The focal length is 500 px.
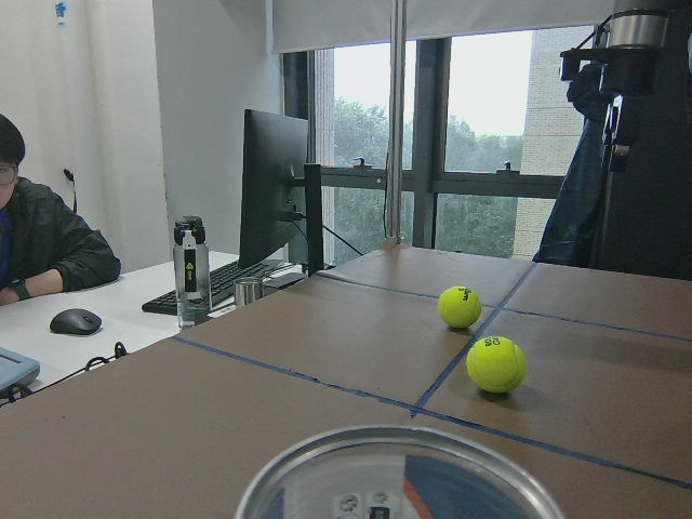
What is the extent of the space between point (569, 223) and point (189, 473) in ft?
6.88

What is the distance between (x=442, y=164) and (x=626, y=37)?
2215 mm

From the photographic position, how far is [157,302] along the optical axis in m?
1.19

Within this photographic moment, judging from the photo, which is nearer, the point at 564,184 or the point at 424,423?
the point at 424,423

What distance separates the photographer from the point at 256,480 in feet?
1.46

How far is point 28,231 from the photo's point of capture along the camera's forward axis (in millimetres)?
1307

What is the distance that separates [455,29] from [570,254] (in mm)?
1166

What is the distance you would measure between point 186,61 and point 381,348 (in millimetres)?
2070

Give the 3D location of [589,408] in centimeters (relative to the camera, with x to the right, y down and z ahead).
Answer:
(27.6, 16.6, 57.1)

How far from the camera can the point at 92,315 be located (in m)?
1.06

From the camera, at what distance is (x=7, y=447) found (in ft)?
1.60

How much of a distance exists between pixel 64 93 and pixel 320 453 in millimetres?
2418

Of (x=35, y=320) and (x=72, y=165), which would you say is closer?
(x=35, y=320)

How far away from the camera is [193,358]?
0.69 m

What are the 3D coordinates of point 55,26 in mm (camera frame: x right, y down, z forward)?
(-1303, -1058, 2241)

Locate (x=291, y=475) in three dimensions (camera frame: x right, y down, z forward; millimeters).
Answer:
(-50, 192, 453)

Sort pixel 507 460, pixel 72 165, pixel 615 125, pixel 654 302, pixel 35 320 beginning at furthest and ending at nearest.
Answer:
pixel 72 165, pixel 35 320, pixel 654 302, pixel 615 125, pixel 507 460

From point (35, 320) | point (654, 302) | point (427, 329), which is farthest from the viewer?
point (35, 320)

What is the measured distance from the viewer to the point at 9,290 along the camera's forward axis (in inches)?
48.58

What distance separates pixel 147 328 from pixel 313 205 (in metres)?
0.47

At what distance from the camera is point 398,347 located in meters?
0.73

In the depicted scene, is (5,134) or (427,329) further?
(5,134)

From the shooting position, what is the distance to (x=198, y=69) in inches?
94.21
